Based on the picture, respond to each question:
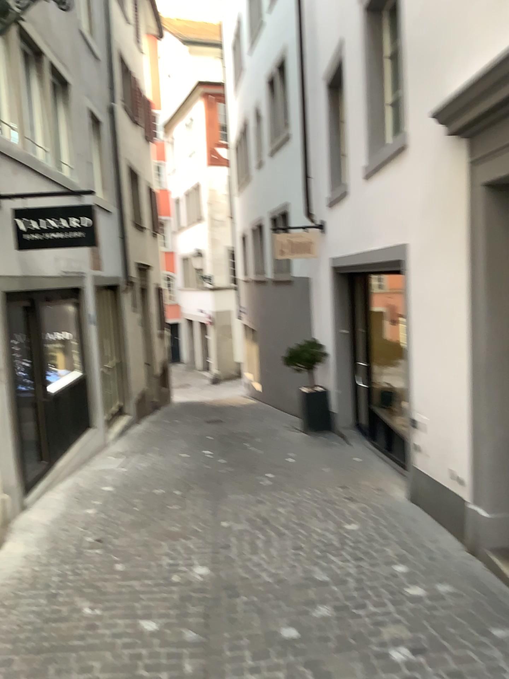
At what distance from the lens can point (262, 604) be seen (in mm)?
3293

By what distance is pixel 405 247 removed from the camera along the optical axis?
4.63 meters

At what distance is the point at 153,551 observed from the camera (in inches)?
164

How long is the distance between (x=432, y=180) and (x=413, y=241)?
1.72 ft

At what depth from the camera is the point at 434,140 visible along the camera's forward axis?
13.2ft

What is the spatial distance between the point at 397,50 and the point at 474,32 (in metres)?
1.39

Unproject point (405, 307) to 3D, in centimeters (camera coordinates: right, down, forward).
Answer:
(127, -25, 480)

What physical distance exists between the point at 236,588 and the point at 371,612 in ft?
2.82

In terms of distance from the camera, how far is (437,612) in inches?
120

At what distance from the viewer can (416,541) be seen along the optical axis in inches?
160

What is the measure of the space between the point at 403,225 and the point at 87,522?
143 inches

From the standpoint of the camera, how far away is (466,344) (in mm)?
3711

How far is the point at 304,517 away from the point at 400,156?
121 inches

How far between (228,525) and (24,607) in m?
1.75

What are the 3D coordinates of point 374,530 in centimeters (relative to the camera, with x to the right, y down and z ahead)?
(90, 147, 433)

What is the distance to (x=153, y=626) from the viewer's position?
3100 millimetres

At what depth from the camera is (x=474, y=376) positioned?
363cm

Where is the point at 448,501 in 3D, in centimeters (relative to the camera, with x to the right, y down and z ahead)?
(144, 123, 425)
